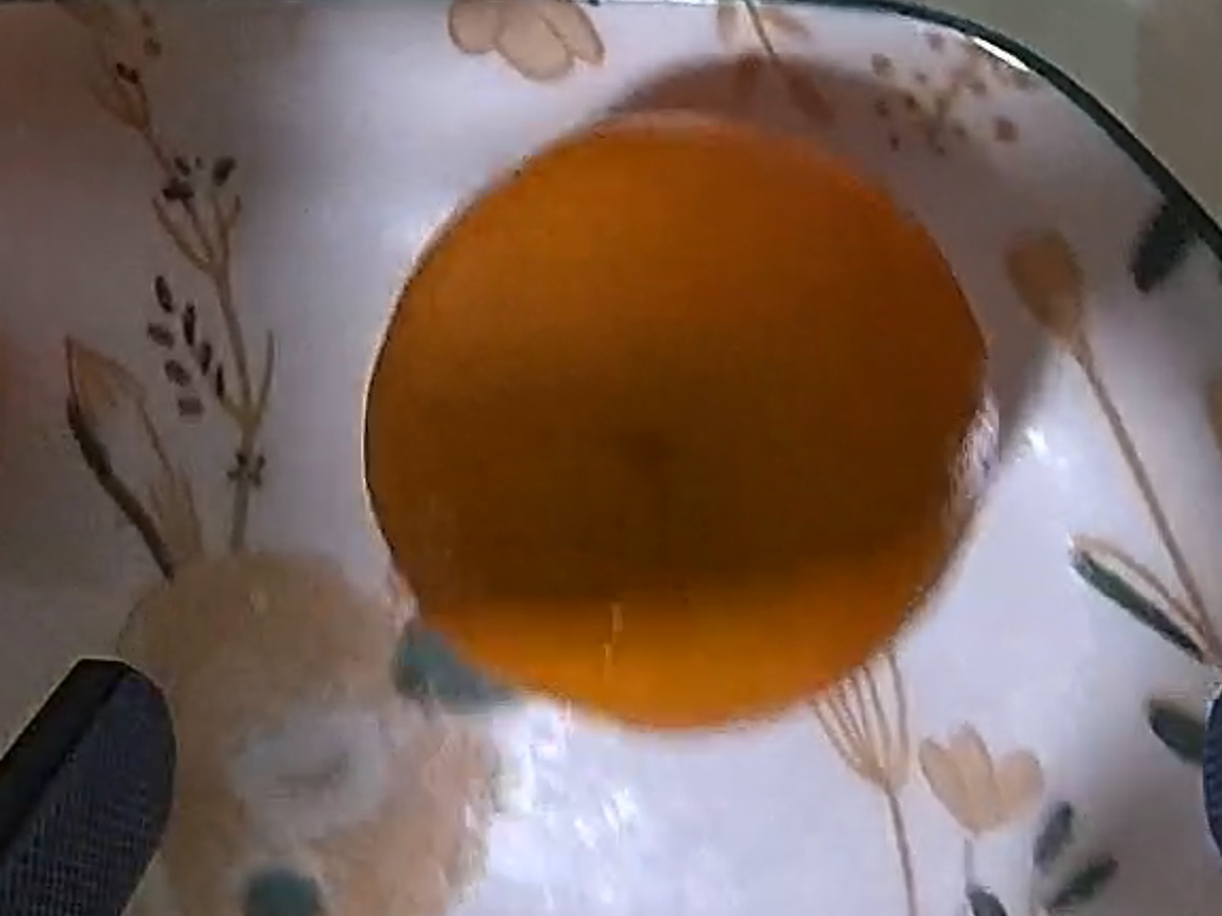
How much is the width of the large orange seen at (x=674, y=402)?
58mm.
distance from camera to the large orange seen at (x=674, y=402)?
114mm.
